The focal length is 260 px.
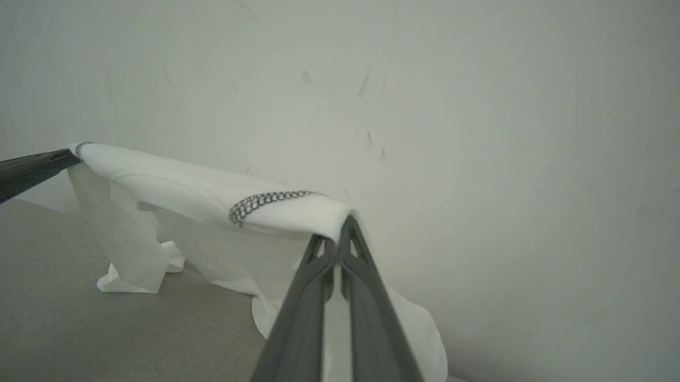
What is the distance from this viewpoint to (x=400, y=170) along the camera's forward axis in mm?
285

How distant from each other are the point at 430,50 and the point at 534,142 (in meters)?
0.128

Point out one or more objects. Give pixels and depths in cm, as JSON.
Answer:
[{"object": "pale wall", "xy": [477, 132], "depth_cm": 24.6}, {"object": "grey desk", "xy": [80, 318], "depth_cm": 28.2}]

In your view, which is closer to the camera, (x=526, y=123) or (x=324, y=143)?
(x=526, y=123)

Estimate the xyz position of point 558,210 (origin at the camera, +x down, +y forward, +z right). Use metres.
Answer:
(0.021, 0.259, 0.223)

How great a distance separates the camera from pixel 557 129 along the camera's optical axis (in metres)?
0.227

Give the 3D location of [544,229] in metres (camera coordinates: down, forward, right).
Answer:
(0.042, 0.271, 0.218)

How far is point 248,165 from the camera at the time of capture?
33.6 centimetres

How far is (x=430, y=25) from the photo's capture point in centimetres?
21.8

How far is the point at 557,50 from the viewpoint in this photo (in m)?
0.202

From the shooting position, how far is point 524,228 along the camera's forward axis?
0.909 feet

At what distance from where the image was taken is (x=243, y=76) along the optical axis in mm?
284

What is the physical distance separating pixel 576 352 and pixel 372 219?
0.334 m

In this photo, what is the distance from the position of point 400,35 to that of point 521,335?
15.89 inches

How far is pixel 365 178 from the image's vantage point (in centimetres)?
30.1

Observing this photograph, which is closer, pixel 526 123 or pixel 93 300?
pixel 526 123

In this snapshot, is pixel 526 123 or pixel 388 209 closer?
pixel 526 123

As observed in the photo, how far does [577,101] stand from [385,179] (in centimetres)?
18.1
